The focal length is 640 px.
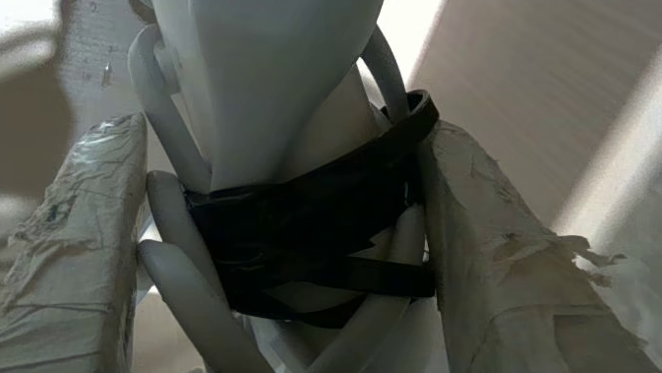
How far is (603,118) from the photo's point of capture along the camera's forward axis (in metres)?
0.215

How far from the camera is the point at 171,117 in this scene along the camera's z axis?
11.7cm

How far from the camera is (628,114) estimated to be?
207 millimetres

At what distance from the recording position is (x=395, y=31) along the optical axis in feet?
0.991

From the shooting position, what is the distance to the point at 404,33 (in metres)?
0.301

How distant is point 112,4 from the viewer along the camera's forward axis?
0.252m

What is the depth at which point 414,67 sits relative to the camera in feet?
1.021
